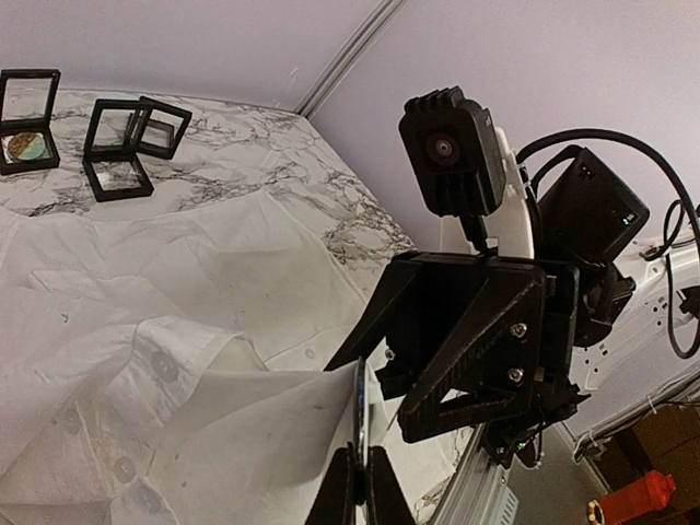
(1) Compute the depth of the spot at pixel 218,256 in camera coordinates. Answer in a sentence.
Solution: The camera's distance to the spot at pixel 218,256 comes out to 38.2 cm.
(2) The spot at pixel 308,51 or the spot at pixel 127,237: which one is nearer the camera? Answer in a sentence.
Solution: Looking at the spot at pixel 308,51 and the spot at pixel 127,237, what sits nearer the lens is the spot at pixel 127,237.
(3) Estimate depth: the spot at pixel 123,80. Answer in a sentence.
Solution: The z-distance from the camera to the spot at pixel 123,80 is 44.8 cm.
(4) From where this photo was taken, how far away is the spot at pixel 62,434? Answer in a sentence.
Solution: The depth of the spot at pixel 62,434 is 16.4 cm.
(5) Compare the depth of the spot at pixel 407,43 and the spot at pixel 541,214; which is closer to the camera? Answer in a sentence.
Solution: Of the spot at pixel 407,43 and the spot at pixel 541,214, the shallower in depth is the spot at pixel 541,214.
